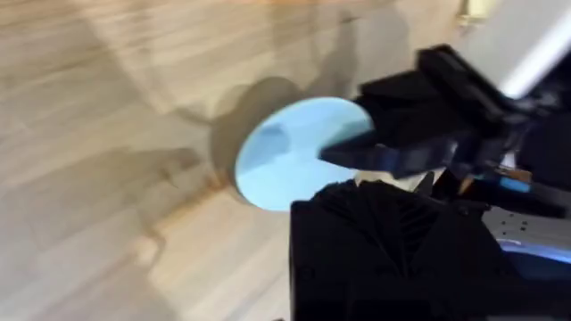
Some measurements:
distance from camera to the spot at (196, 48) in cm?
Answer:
~20.2 cm.
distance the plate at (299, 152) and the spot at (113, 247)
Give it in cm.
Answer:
~14.3 cm.
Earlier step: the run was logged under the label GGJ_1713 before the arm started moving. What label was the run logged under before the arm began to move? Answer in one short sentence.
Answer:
The run was logged under the label GGJ_1713.
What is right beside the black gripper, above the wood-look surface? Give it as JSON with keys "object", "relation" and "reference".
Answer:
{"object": "pale round plate-like item", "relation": "next to", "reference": "black gripper"}
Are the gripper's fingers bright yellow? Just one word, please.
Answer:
No
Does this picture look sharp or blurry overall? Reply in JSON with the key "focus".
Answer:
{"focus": "blurry"}
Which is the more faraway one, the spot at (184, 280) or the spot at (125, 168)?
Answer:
The spot at (184, 280).
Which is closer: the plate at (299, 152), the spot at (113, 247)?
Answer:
The spot at (113, 247).
